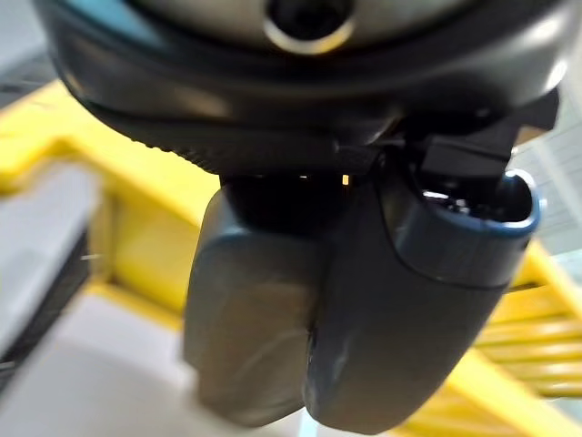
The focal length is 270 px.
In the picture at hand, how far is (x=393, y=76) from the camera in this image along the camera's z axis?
0.154ft

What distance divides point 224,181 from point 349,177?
3.7 cm

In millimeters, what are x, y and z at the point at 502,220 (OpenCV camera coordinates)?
(40, -2, 55)

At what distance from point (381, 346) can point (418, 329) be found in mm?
11

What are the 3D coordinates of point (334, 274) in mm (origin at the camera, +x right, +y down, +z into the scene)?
(8, 12, 73)

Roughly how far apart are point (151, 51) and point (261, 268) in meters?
0.052

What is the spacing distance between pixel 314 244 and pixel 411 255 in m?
0.024

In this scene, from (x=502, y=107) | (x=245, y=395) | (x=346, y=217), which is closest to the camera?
(x=502, y=107)

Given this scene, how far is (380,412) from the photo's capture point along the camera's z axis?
0.084 metres

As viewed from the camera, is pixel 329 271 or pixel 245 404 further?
pixel 245 404

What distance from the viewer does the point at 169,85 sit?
51 mm

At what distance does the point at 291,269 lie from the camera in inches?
2.99

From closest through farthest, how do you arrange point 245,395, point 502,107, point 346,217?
point 502,107
point 346,217
point 245,395

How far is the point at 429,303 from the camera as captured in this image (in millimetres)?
62

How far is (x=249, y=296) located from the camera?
0.082m

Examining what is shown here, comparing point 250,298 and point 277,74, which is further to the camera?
point 250,298

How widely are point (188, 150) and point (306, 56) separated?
0.034 metres

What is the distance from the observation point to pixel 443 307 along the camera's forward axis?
0.203 feet

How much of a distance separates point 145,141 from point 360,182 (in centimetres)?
5.1

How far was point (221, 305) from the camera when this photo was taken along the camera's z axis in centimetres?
8.4

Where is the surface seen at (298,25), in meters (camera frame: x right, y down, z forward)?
(-0.001, -0.031, 0.042)

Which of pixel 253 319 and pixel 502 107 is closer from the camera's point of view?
pixel 502 107

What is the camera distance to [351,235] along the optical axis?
0.067 metres
